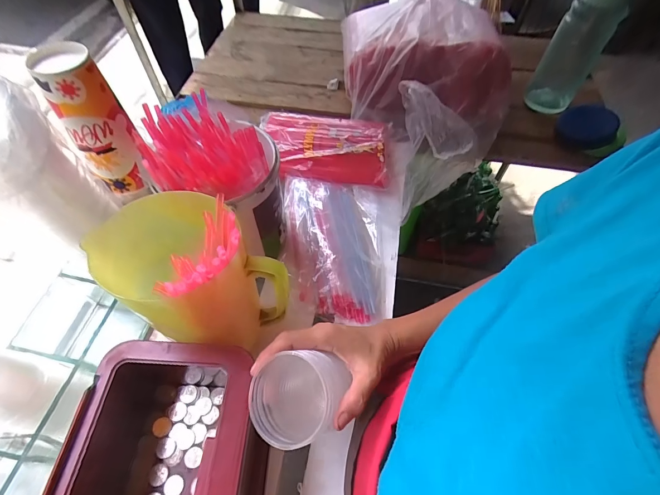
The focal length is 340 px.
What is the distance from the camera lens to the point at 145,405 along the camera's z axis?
44.1 cm

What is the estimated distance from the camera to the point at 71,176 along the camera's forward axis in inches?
14.03

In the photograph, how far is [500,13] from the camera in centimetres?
219.7

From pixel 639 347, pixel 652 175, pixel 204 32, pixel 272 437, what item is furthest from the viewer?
pixel 204 32

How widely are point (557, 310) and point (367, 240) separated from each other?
443 mm

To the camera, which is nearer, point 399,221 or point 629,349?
point 629,349

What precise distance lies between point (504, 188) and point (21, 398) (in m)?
1.79

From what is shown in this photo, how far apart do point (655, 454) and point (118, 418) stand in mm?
509

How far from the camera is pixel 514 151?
768 mm

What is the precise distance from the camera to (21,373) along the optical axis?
37.8 centimetres

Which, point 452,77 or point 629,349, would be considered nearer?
point 629,349

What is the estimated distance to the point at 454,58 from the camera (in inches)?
27.97

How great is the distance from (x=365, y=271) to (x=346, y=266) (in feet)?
0.14

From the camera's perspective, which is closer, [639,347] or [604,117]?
[639,347]

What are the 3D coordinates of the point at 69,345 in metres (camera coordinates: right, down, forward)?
(-0.387, 0.146, 0.506)

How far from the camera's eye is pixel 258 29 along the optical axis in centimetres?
112.8

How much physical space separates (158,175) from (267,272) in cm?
18.6

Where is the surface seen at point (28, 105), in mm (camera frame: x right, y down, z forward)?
(-277, -131, 313)

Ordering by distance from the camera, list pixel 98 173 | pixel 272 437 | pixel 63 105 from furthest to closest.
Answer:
pixel 98 173
pixel 63 105
pixel 272 437

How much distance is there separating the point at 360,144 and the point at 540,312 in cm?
57.7

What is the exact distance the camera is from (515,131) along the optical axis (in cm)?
78.2

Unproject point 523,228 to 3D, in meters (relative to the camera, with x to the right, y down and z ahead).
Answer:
(0.871, -0.087, 1.529)

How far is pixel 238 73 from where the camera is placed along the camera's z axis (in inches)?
38.79
